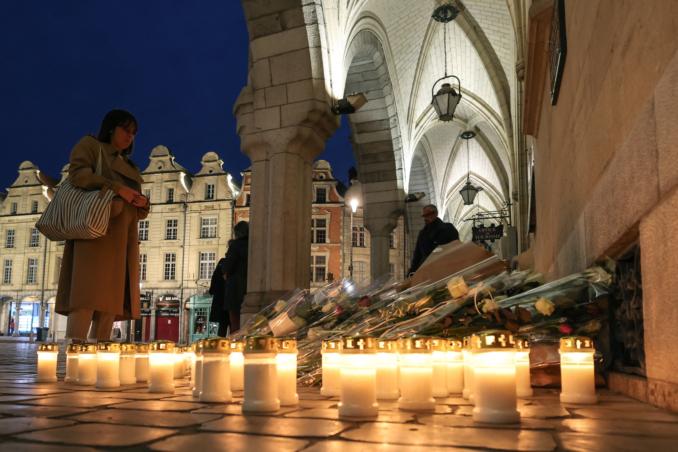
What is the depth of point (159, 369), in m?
2.82
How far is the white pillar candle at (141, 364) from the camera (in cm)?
342.8
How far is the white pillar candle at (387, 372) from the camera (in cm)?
243.2
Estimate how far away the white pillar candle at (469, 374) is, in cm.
250.8
